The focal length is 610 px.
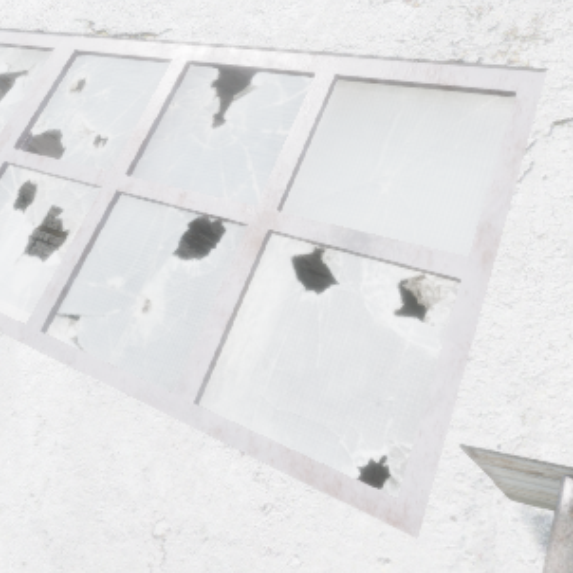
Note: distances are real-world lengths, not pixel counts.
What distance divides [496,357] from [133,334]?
9627mm

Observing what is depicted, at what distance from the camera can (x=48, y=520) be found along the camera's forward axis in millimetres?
3516

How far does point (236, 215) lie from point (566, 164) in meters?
1.90

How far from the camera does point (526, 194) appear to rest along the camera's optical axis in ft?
10.3

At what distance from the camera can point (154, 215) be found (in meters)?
18.7

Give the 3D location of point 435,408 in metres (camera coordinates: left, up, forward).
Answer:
(-0.69, -0.53, 3.02)

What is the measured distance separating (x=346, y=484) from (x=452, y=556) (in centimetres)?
52

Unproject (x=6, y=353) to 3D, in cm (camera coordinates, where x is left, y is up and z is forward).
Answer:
(182, -41, 404)

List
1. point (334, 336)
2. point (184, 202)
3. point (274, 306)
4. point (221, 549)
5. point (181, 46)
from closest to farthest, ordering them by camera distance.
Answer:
point (221, 549), point (184, 202), point (181, 46), point (274, 306), point (334, 336)

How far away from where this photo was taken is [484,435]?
288 cm

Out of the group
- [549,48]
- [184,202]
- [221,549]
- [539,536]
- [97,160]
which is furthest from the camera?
[97,160]

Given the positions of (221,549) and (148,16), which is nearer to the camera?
(221,549)

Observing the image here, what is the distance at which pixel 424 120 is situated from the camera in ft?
25.3

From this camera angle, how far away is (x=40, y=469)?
3.64 m

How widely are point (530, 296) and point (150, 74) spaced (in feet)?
26.5

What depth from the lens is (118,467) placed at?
3.47 metres

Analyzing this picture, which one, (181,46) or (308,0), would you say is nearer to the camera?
(308,0)

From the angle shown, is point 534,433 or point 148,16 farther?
point 148,16

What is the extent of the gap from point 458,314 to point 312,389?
13078mm

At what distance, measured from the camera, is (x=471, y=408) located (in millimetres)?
2931

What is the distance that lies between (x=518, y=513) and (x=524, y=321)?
80 centimetres

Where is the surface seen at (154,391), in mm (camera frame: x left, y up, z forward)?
(752, -561, 3588)

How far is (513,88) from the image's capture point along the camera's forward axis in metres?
3.41
